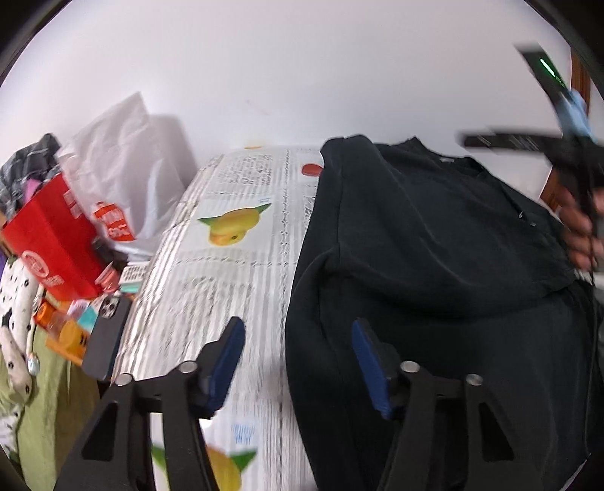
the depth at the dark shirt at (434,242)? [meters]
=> Close to 0.194 m.
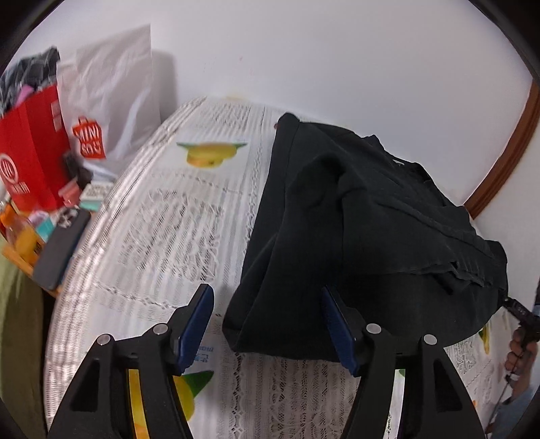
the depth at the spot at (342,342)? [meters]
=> Close to 0.076 m.
